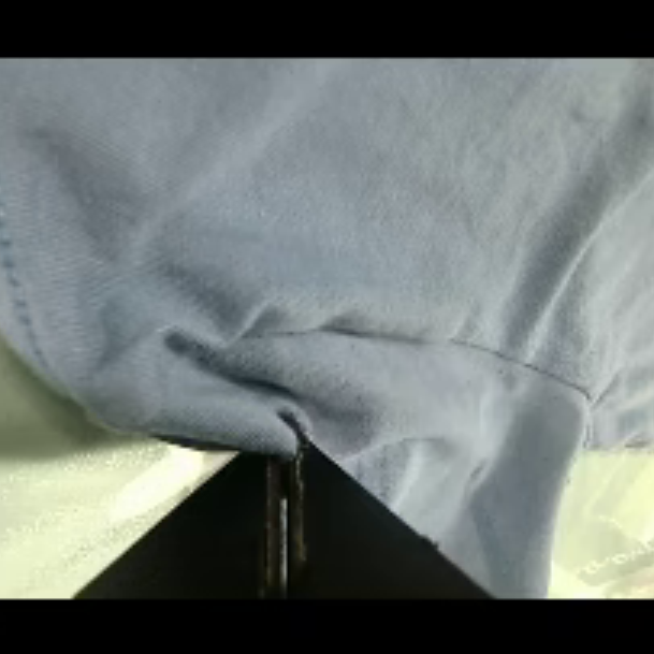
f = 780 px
depth to the point at [124, 307]: 0.11 m
the point at [265, 269] depth (from camera): 0.12 m
depth to the point at [191, 230]: 0.11 m
d_depth(the point at [278, 227], the point at [104, 140]): 0.03 m
sensor-to-point at [111, 294] distance: 0.11 m
the point at [169, 140] camera distance: 0.10 m
